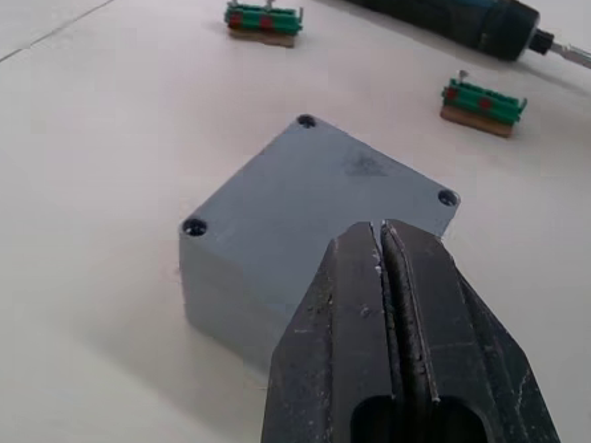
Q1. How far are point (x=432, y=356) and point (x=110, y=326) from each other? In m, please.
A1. Straight-line distance, point (x=432, y=356) to point (x=110, y=326): 0.168m.

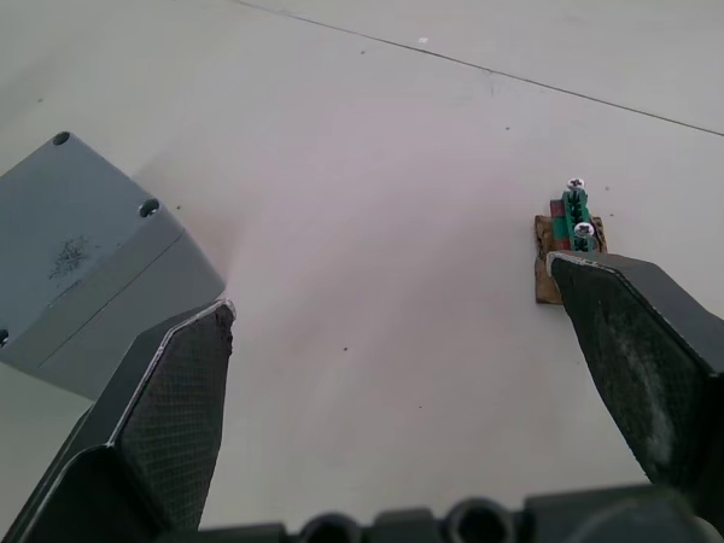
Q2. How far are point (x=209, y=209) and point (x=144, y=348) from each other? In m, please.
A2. Straight-line distance, point (x=209, y=209) to point (x=144, y=348): 0.155m.

